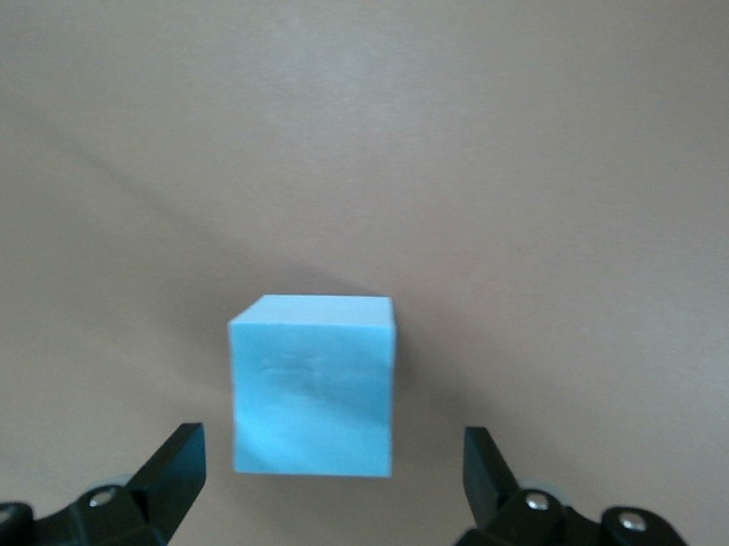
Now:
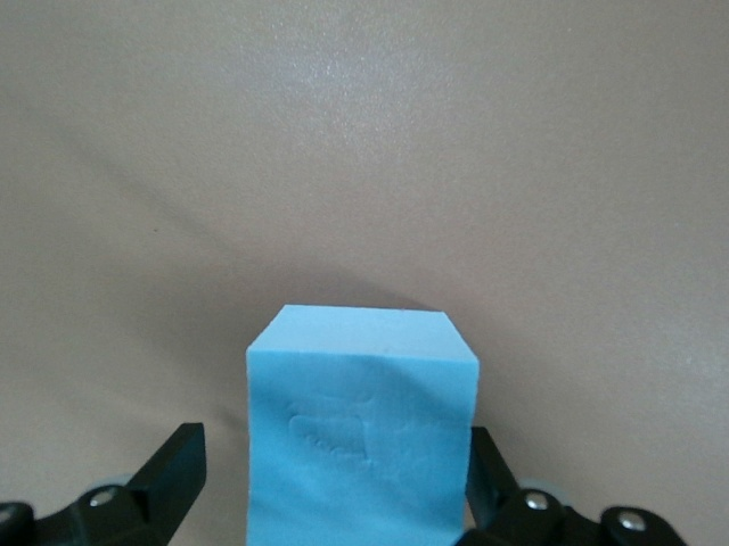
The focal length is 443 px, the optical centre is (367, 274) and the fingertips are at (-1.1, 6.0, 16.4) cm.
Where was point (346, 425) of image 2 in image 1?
[303, 375]
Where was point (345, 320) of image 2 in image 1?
[309, 304]
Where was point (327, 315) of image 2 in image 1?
[297, 302]
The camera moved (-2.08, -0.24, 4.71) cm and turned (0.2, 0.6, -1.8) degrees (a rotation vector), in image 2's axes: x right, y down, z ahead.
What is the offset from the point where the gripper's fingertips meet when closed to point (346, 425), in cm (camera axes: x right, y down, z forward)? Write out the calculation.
Same point in image 1: (303, 375)
Lens distortion: small
Without the rotation = (303, 375) rotated by (-0.2, -0.6, 1.8) degrees = (295, 375)
Disparity in x = 295 − 346 = -51 px
Pixels from centre = 295 − 367 = -72 px
Depth = (focal length × move right − pixels from centre × move ahead) / disparity = (443 × (-2.08) − (-72) × 4.71) / (-51) = (-921.44 − (-339.12)) / (-51) = -582.32 / (-51) = 11.4 cm
Right of the camera = (x − centre x) × depth / focal length = (346 − 367) × 11.4 / 443 = -0.5 cm
Down from the camera = (y − centre y) × depth / focal length = (425 − 274) × 11.4 / 443 = 3.9 cm
Offset = (right, down, depth) − fingertips = (-0.5, 3.9, 11.4) − (-1.1, 6.0, 16.4) = (0.6, -2.1, -5.0) cm
Between the fingers? no
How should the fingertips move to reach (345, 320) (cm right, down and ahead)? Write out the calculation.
Same point in image 1: (309, 304)
Lens distortion: small
Without the rotation = (309, 304) rotated by (-0.2, -0.6, 1.8) degrees = (303, 304)
Disparity in x = 303 − 345 = -42 px
Pixels from centre = 303 − 367 = -64 px
Depth = (focal length × move right − pixels from centre × move ahead) / disparity = (443 × (-2.08) − (-64) × 4.71) / (-42) = (-921.44 − (-301.44)) / (-42) = -620 / (-42) = 14.8 cm
Right of the camera = (x − centre x) × depth / focal length = (345 − 367) × 14.8 / 443 = -0.7 cm
Down from the camera = (y − centre y) × depth / focal length = (320 − 274) × 14.8 / 443 = 1.5 cm
Offset = (right, down, depth) − fingertips = (-0.7, 1.5, 14.8) − (-1.1, 6.0, 16.4) = (0.4, -4.5, -1.6) cm
Between the fingers? no
